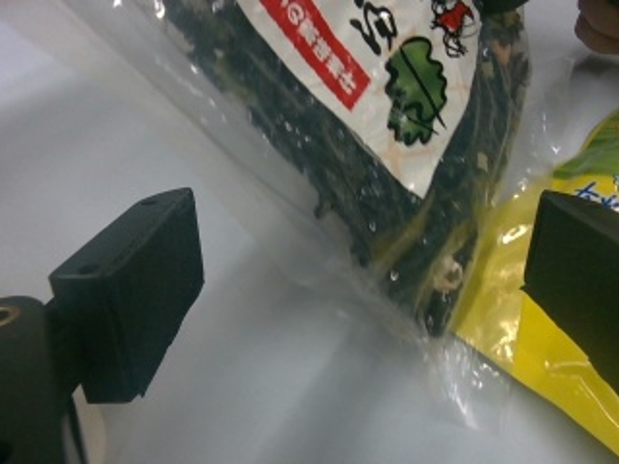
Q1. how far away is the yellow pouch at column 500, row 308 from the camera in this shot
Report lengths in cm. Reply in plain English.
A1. It's 15.3 centimeters away.

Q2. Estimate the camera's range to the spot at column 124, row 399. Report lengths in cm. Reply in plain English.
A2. Maybe 7.5 centimeters.

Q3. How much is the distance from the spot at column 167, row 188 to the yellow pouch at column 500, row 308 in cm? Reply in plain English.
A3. 15.3 centimeters or so.

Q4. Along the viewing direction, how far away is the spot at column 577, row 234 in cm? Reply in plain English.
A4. Its depth is about 8.0 centimeters.

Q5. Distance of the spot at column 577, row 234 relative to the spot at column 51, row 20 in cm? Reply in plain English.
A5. Best guess: 32.6 centimeters.

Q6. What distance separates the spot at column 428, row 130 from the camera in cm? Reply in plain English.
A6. It's roughly 13.8 centimeters from the lens.

